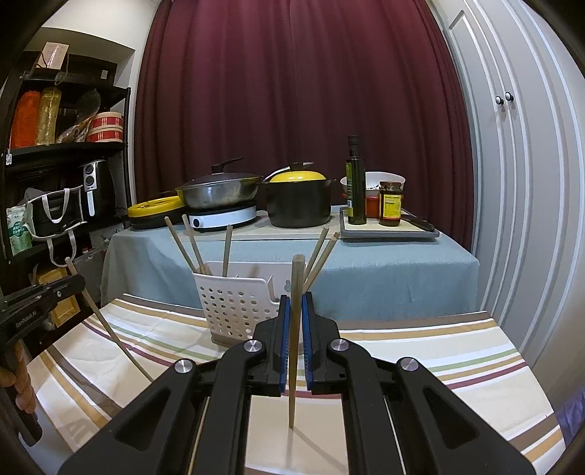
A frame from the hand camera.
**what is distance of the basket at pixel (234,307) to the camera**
The depth is 13.4 in.

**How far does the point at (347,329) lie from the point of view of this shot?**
It's about 16.0 in away.

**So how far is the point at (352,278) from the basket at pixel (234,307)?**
Just about 11.5 in.

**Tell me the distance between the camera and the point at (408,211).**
That's 36.5 in.

